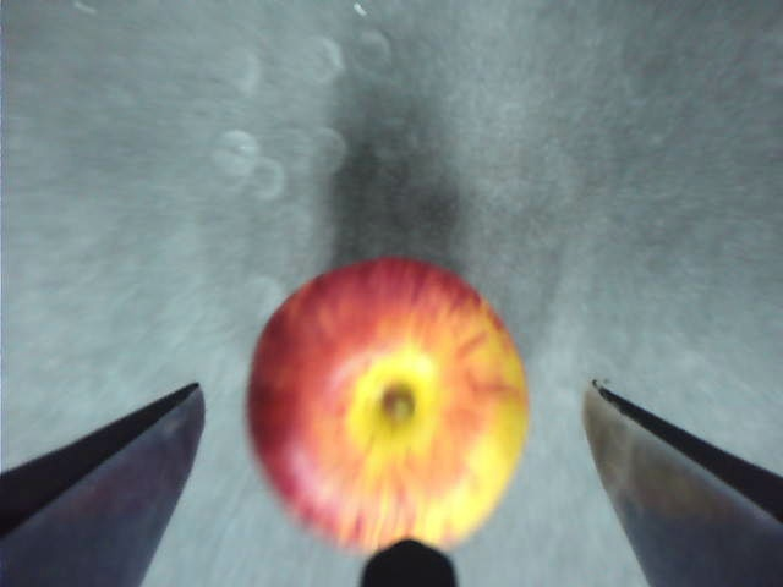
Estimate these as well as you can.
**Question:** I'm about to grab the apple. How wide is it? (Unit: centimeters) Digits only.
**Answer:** 7.0

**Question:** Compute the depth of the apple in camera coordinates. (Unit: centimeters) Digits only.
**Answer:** 13.1

